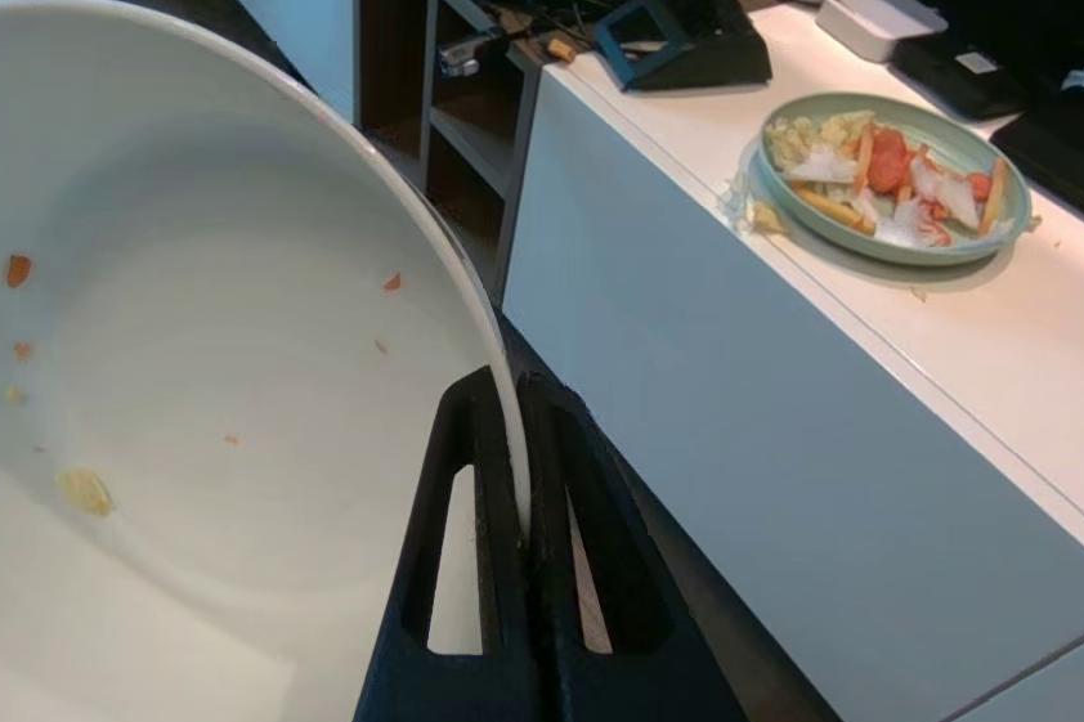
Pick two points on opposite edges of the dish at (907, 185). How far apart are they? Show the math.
Physical size ≈ 19.4 cm
Opposite edges: (761, 137), (1026, 225)
Apparent size = sqrt((1026 - 761)^2 + (225 - 137)^2) = 279 px
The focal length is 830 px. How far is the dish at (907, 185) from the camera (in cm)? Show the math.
Distance = focal length * physical size / apparent size = 830 * 19.4 / 279 = 57.7 cm
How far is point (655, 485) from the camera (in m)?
0.814
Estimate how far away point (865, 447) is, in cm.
56.1
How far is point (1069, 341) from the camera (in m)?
0.547
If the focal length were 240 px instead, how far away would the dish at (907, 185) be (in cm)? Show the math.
Distance = focal length * physical size / apparent size = 240 * 19.4 / 279 = 16.7 cm
